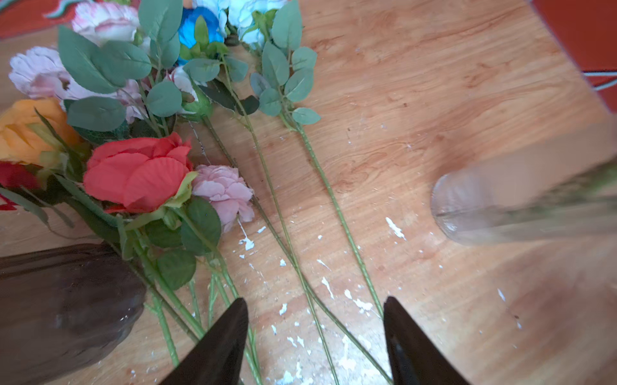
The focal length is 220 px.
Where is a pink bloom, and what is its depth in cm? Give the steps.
Location: (219, 185)
Endpoints: (201, 165), (248, 221)
Apparent span = sqrt((248 - 201)^2 + (221 - 165)^2) = 73 px
Real span ≈ 7.2 cm
Distance from the camera = focal length * real span / apparent span = 220 * 7.2 / 73 = 21.7 cm
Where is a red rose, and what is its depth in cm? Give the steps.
Location: (138, 169)
Endpoints: (133, 139), (143, 212)
Apparent span = sqrt((143 - 133)^2 + (212 - 139)^2) = 74 px
Real span ≈ 5.5 cm
Distance from the camera = focal length * real span / apparent span = 220 * 5.5 / 74 = 16.4 cm
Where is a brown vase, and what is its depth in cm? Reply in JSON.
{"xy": [71, 292], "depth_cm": 16.6}
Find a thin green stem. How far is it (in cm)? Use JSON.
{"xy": [193, 298], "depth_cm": 21.3}
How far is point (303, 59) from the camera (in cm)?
27.3
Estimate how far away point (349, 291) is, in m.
0.24
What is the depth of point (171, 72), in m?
0.24
